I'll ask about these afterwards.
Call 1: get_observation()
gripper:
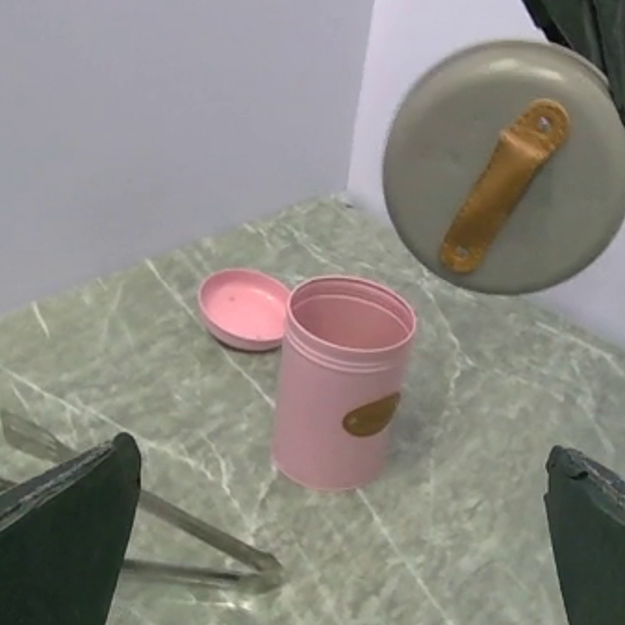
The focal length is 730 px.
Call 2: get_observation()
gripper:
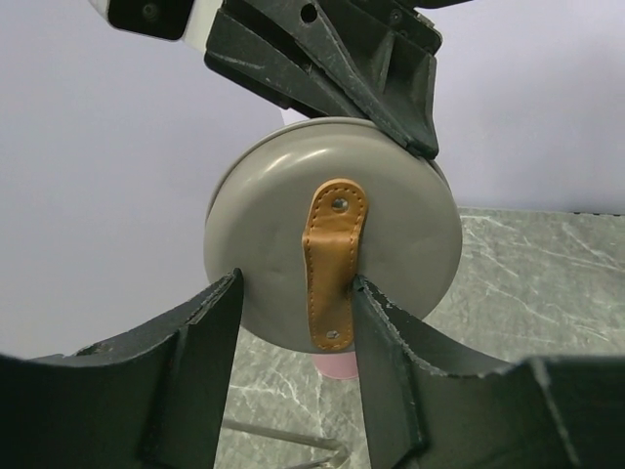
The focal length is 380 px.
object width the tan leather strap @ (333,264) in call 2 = 19 mm.
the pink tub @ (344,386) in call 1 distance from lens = 561 mm.
